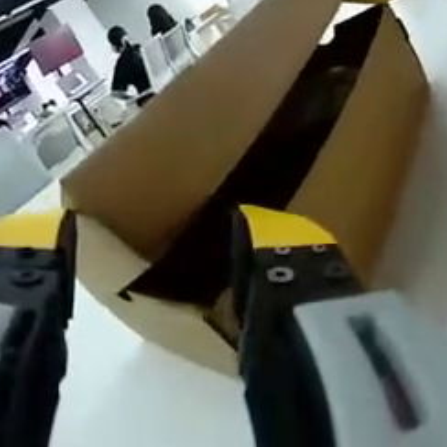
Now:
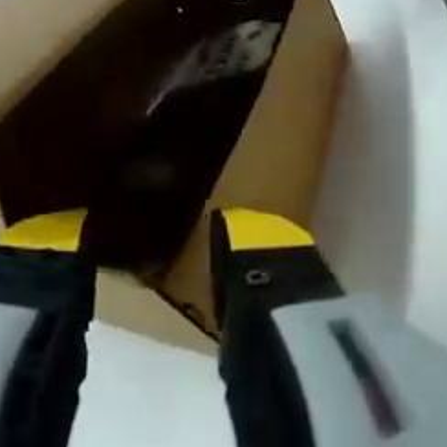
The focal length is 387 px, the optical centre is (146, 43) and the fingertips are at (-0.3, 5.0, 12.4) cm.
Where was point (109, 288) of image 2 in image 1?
[160, 314]
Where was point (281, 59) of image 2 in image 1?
[355, 97]
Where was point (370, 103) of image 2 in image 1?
[444, 142]
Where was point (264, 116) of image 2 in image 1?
[335, 152]
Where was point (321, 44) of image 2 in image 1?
[397, 82]
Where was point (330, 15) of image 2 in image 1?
[410, 55]
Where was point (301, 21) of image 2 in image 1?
[377, 61]
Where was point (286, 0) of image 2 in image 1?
[365, 43]
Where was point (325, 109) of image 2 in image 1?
[399, 150]
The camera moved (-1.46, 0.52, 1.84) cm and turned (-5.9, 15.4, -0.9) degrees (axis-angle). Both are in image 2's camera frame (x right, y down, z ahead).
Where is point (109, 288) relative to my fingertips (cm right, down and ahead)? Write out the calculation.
Same point in image 1: (160, 314)
Lens distortion: too large to triangulate
Depth by eye ≈ 13.1 cm
Right of the camera ≈ -1.5 cm
Down from the camera ≈ 9.8 cm
Offset = (right, down, depth) - fingertips = (-1.5, 9.8, 13.1) - (-0.3, 5.0, 12.4) = (-1.2, 4.8, 0.7) cm
Between the fingers? no
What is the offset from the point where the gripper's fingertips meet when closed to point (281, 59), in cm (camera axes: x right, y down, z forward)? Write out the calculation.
Same point in image 1: (355, 97)
Lens distortion: too large to triangulate
Depth by eye ≈ 20.2 cm
Right of the camera ≈ 7.4 cm
Down from the camera ≈ 0.9 cm
Offset = (right, down, depth) - fingertips = (7.4, 0.9, 20.2) - (-0.3, 5.0, 12.4) = (7.7, -4.1, 7.8) cm
Between the fingers? no
